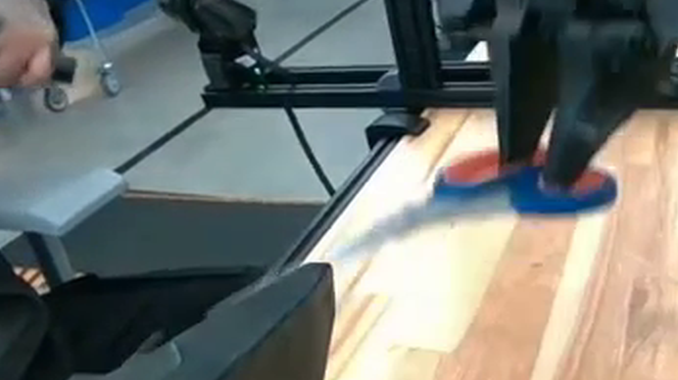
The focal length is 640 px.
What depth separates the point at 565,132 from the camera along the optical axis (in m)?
0.288

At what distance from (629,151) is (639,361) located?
0.724ft

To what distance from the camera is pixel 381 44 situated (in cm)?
313.4

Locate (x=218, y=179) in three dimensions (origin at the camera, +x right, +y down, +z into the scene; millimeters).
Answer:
(-426, -41, 2428)

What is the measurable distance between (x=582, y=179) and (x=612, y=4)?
9.3 centimetres

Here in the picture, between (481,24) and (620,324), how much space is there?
0.184m

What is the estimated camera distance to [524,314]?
362mm

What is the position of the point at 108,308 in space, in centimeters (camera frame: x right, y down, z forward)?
(-23.8, 12.5, 72.5)

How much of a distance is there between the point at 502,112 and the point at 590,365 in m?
0.141

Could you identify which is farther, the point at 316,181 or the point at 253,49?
the point at 316,181

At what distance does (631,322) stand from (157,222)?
2024 mm

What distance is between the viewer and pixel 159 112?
125.69 inches

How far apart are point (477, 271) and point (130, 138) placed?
9.132 ft

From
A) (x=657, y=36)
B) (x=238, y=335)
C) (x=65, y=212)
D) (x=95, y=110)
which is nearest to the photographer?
(x=238, y=335)

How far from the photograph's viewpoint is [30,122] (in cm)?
349.6

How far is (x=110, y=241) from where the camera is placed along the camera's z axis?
2182 mm

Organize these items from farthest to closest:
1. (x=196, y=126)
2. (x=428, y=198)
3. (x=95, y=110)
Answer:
(x=95, y=110) > (x=196, y=126) > (x=428, y=198)

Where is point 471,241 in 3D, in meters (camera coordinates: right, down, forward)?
(0.092, 0.036, 0.435)

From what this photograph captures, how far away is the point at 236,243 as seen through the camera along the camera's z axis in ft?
6.486

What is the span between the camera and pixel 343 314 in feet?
1.334

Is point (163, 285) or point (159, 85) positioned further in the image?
point (159, 85)

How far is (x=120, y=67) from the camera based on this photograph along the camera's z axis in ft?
12.922

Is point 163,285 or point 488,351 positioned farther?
point 163,285
